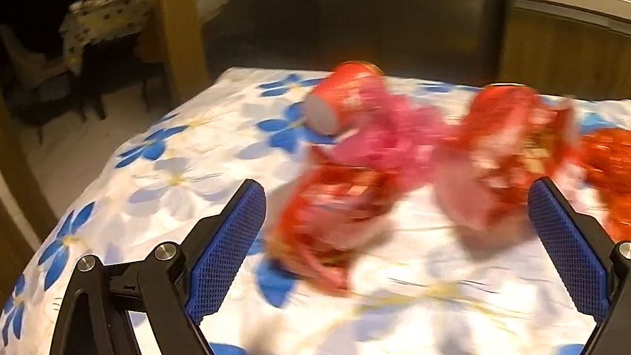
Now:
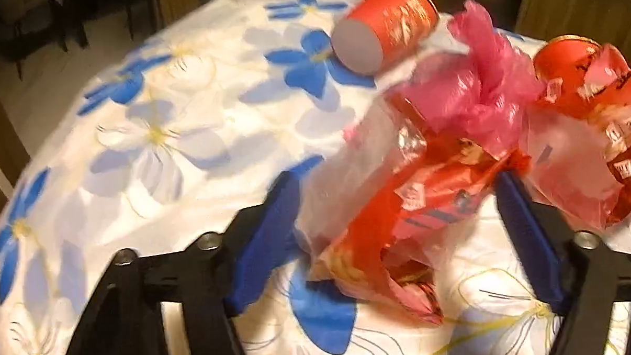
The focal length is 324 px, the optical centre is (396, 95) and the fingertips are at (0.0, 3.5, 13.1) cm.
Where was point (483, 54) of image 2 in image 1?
[386, 112]
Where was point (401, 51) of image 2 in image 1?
[355, 115]
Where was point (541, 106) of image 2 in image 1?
[443, 143]
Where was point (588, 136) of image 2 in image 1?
[469, 162]
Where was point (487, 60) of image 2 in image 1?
[389, 116]
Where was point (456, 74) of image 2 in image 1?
[368, 128]
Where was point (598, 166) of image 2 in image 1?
[477, 184]
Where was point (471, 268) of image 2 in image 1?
[383, 263]
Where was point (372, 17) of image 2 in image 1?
[328, 91]
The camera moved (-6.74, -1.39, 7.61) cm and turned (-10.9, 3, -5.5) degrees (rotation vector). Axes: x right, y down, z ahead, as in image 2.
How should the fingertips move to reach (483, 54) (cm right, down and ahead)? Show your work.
Same point in image 1: (386, 112)
Lens distortion: small
Without the rotation = (386, 112) rotated by (10.9, -3, 5.5) degrees = (370, 48)
Shift in x = 370 - 483 = -113 px
Pixels from centre = 370 - 396 = -26 px
Depth = (focal length * move right - pixels from centre * move ahead) / shift = (324 * (-6.74) - (-26) * 7.61) / (-113) = (-2183.76 - (-197.86)) / (-113) = -1985.9 / (-113) = 17.6 cm
Right of the camera: about 4.9 cm
Down from the camera: about -2.3 cm
Offset = (right, down, depth) - fingertips = (4.9, -2.3, 17.6) - (0.0, 3.5, 13.1) = (4.9, -5.8, 4.5) cm
Between the fingers? no
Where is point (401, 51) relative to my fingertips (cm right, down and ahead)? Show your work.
Same point in image 1: (355, 115)
Lens distortion: small
Without the rotation = (355, 115) rotated by (10.9, -3, 5.5) degrees = (338, 48)
Shift in x = 338 - 401 = -63 px
Pixels from centre = 338 - 396 = -58 px
Depth = (focal length * move right - pixels from centre * move ahead) / shift = (324 * (-6.74) - (-58) * 7.61) / (-63) = (-2183.76 - (-441.38)) / (-63) = -1742.38 / (-63) = 27.7 cm
Right of the camera = (x - centre x) * depth / focal length = (401 - 396) * 27.7 / 324 = 0.4 cm
Down from the camera = (y - centre y) * depth / focal length = (51 - 95) * 27.7 / 324 = -3.8 cm
Offset = (right, down, depth) - fingertips = (0.4, -3.8, 27.7) - (0.0, 3.5, 13.1) = (0.4, -7.3, 14.6) cm
Between the fingers? no
